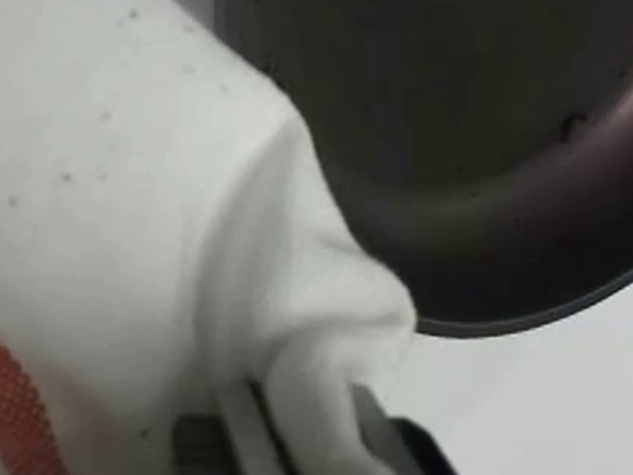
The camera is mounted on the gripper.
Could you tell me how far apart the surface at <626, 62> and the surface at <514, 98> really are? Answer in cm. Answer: 6.0 cm.
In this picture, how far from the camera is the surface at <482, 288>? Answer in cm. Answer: 50.9 cm.
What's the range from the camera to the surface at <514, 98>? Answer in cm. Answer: 50.2 cm.
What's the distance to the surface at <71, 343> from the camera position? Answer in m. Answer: 0.157 m.
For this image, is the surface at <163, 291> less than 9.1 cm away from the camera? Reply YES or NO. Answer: NO.
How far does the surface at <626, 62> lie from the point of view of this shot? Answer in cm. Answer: 53.0 cm.
